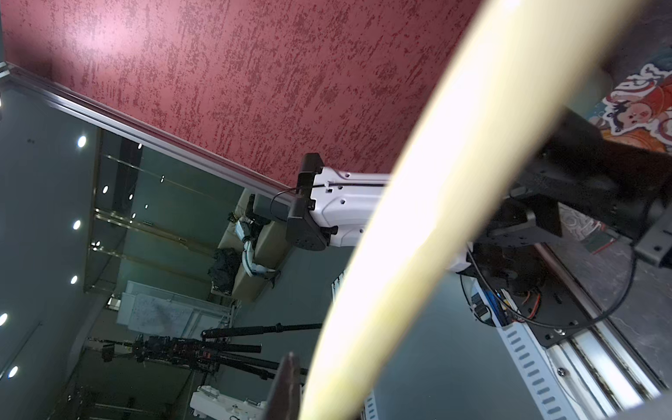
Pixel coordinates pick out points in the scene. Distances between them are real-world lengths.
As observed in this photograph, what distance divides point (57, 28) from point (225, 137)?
34.0cm

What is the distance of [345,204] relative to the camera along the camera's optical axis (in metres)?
0.357

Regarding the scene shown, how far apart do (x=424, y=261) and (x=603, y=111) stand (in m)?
0.604

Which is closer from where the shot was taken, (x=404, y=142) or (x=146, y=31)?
(x=146, y=31)

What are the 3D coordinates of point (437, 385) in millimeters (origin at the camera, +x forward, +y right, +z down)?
(576, 186, 307)

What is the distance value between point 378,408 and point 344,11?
76.8cm

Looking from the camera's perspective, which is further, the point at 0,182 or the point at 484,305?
the point at 0,182

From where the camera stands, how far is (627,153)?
23.9cm

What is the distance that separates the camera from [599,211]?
24.3 centimetres

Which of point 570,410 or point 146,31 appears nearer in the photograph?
point 570,410

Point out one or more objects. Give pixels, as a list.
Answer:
- cartoon card (657, 104)

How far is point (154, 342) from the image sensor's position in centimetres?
96.5

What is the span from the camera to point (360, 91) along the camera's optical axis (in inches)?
24.16

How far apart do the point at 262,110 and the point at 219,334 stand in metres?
0.850

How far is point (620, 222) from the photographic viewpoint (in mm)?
230

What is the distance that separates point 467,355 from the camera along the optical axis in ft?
1.799

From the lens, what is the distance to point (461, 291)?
600 millimetres

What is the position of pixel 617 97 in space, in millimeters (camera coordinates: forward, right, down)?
(477, 412, -156)
